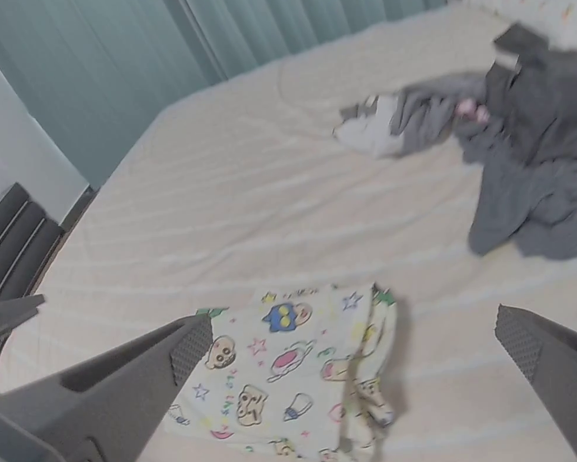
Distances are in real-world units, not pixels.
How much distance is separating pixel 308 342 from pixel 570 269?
33.1cm

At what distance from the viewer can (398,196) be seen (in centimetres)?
48.2

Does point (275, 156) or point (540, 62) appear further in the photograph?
point (275, 156)

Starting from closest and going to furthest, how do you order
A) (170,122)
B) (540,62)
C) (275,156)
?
(540,62) → (275,156) → (170,122)

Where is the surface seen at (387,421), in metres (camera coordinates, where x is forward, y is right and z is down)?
(0.281, 0.091, 0.197)

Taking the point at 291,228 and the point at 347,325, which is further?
the point at 291,228

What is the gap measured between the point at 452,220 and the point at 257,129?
2.119 ft

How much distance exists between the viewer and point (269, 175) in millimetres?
691

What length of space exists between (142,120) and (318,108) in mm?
1666

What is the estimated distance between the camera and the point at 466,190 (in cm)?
42.1

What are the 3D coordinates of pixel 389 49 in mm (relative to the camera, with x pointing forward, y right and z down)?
(868, 330, -610)

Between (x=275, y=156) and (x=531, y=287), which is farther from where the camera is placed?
(x=275, y=156)

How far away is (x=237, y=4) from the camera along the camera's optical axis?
131.2 cm

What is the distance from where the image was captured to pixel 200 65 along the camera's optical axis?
1.600 meters

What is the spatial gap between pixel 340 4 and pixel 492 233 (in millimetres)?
1462

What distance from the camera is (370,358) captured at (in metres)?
0.313

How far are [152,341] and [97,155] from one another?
2.724m

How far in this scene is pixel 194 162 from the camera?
36.19 inches

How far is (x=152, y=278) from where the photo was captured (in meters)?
0.649

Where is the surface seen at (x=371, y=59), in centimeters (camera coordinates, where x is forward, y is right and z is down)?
(87.2, 26.4, -56.0)

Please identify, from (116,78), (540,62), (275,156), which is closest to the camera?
(540,62)

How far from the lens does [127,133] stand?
207.3 centimetres

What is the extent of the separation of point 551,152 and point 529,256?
157 millimetres
